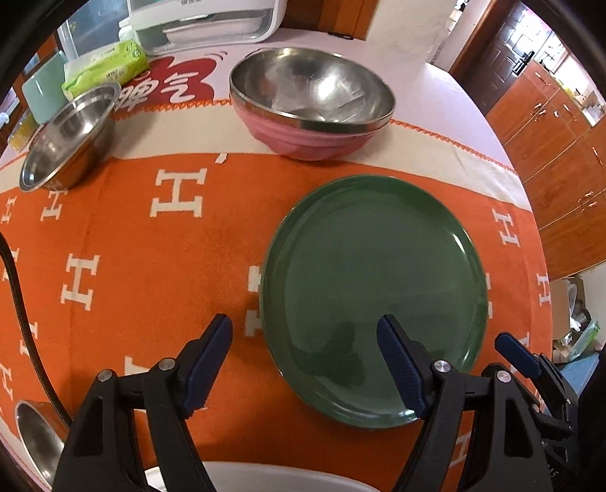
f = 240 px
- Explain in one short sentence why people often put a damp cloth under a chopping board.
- A damp cloth keeps the chopping board from sliding while food is being cut.
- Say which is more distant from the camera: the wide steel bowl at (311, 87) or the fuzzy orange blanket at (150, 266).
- the wide steel bowl
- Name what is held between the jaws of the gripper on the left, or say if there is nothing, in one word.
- Nothing
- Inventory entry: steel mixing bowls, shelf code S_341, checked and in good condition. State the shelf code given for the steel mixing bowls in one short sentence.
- The shelf code for the steel mixing bowls is S_341.
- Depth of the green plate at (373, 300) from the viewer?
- 14.6 centimetres
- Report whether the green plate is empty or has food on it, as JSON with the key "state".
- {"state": "empty"}
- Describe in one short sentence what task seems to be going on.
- Robot grippers seem to be handling dishes on a table.
